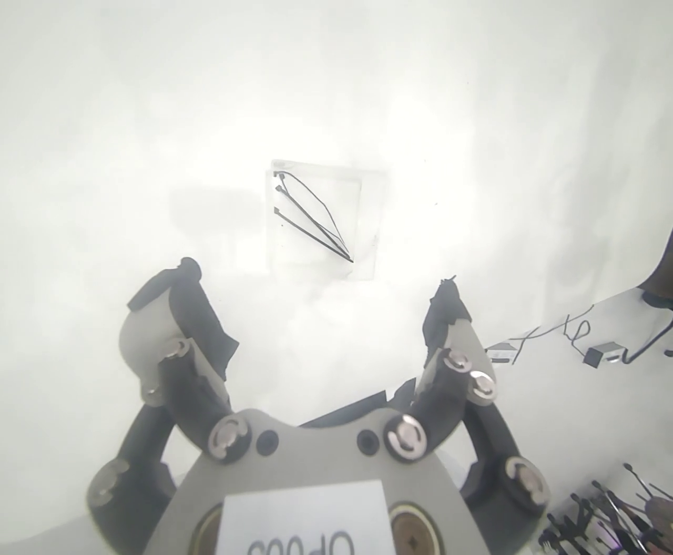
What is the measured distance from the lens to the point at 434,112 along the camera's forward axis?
0.750ft

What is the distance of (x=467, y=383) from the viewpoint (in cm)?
7.6

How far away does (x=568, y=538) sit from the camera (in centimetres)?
231.1

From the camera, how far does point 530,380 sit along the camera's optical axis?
1.512 metres

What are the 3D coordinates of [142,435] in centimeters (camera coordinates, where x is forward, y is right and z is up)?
(7.5, -5.8, -5.1)

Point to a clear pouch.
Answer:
(368,210)

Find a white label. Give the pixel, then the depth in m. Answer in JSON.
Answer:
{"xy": [305, 517], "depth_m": 0.047}

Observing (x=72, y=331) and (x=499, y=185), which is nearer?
(x=72, y=331)

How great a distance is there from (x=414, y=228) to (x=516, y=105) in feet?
0.542

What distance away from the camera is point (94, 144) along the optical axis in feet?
0.561

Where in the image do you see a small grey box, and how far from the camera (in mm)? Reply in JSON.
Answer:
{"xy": [602, 355], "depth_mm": 1560}

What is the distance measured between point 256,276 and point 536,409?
226.9 centimetres

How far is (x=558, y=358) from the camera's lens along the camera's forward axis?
1.527 m

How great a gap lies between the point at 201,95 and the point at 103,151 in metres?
0.083

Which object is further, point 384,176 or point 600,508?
point 600,508

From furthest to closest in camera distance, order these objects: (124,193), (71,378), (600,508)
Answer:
(600,508) → (71,378) → (124,193)

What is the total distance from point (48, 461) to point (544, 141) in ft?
2.054

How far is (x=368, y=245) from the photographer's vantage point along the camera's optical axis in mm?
251

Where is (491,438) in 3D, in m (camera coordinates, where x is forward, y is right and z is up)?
(0.074, 0.053, -0.052)

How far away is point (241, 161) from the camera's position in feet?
0.649
